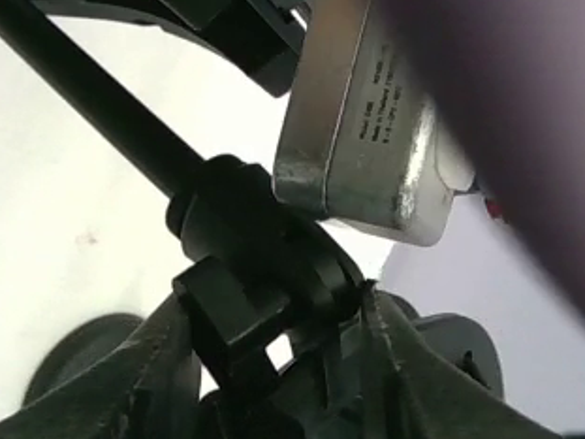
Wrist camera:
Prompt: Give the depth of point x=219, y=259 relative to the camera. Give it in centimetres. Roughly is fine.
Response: 14 centimetres

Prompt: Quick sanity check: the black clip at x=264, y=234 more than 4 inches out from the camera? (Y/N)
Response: Y

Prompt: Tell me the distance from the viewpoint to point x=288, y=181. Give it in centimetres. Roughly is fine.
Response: 12 centimetres

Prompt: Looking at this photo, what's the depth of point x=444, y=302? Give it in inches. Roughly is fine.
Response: 28 inches

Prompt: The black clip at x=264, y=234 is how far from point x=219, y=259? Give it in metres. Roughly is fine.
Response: 0.01 metres

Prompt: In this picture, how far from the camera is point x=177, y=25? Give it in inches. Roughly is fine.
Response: 7 inches

